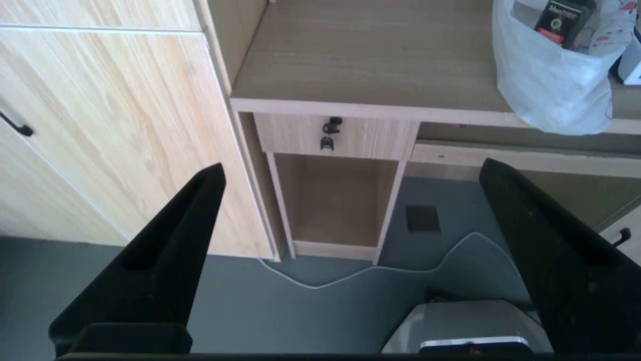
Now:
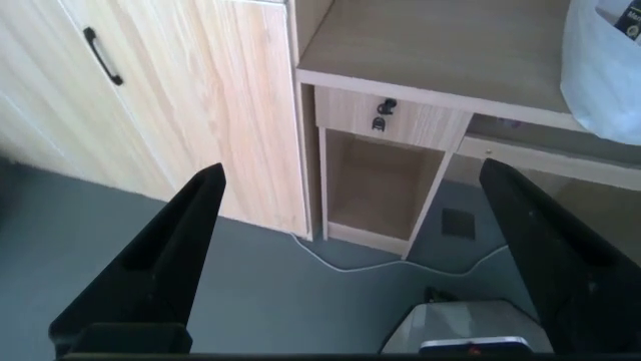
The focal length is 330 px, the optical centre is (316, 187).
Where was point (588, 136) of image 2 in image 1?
[532, 131]
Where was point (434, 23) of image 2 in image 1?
[368, 30]
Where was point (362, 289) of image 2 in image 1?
[338, 303]
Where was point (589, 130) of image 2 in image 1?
[533, 126]
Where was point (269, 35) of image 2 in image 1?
[193, 67]
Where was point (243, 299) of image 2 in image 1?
[216, 337]
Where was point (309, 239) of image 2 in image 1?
[277, 260]
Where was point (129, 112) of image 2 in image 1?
[50, 162]
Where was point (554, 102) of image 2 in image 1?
[495, 102]
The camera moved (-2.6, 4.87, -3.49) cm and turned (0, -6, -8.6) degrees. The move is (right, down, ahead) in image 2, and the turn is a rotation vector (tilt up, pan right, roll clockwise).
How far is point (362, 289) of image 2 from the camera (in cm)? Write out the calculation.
Same point in image 1: (338, 303)
Lens distortion: small
With the camera's turn undone = (338, 303) rotated by (0, 6, 8.6) degrees = (355, 309)
Shift in y = 309 - 289 = 20 px
Pixels from centre = 309 - 187 = 122 px
Depth = (focal length * move down - pixels from centre * move ahead) / shift = (330 * 4.87 - 122 * (-3.49)) / 20 = (1607.1 - (-425.78)) / 20 = 2032.88 / 20 = 101.6 cm
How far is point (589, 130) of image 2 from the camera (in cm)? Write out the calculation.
Same point in image 1: (533, 126)
Lens distortion: small
With the camera's turn undone = (533, 126) rotated by (0, 6, 8.6) degrees = (594, 160)
Shift in y = 160 - 130 = 30 px
Pixels from centre = 160 - 187 = -27 px
Depth = (focal length * move down - pixels from centre * move ahead) / shift = (330 * 4.87 - (-27) * (-3.49)) / 30 = (1607.1 - 94.23) / 30 = 1512.87 / 30 = 50.4 cm
